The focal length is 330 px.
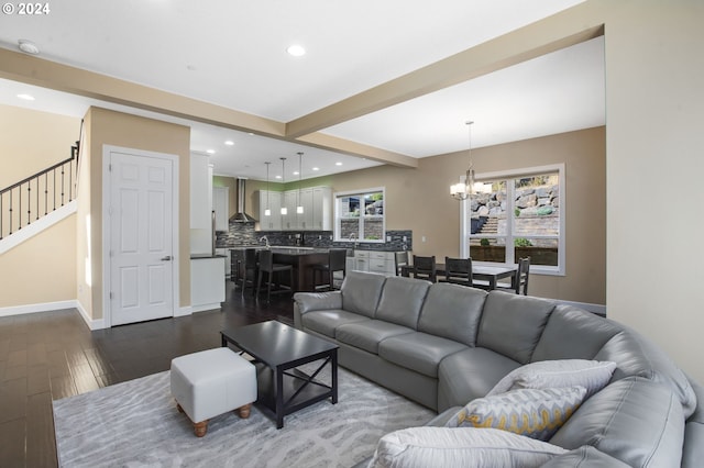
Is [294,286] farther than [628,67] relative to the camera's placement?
Yes

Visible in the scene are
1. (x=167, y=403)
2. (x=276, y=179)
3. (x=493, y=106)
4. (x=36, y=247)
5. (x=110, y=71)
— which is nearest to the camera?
(x=167, y=403)

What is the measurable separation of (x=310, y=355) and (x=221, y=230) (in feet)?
24.6

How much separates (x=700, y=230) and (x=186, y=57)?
4.07 metres

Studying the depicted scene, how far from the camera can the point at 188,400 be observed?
2.08 meters

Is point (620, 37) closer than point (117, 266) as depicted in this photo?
Yes

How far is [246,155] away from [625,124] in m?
6.26

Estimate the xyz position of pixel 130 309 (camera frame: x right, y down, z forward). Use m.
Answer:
(-3.00, 1.02, 4.52)

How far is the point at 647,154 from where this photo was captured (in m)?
2.05

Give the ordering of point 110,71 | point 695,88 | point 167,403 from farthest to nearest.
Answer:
point 110,71
point 167,403
point 695,88

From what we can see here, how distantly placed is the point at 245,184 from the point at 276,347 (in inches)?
318

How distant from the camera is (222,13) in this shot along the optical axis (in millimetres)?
2508

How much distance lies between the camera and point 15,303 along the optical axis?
492 cm

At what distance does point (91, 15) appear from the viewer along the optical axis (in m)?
2.53

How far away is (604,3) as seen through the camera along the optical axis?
2.27m

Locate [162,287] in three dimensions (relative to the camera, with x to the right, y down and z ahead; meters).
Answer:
(-2.72, 0.77, 4.80)

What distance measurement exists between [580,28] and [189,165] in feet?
16.2

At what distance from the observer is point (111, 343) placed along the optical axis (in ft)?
12.5

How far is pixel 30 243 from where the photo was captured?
16.6ft

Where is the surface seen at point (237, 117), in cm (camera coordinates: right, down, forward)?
(-152, -155, 441)

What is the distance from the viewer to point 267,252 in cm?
630

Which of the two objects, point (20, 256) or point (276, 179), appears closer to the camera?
point (20, 256)

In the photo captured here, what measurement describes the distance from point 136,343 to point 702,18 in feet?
17.9
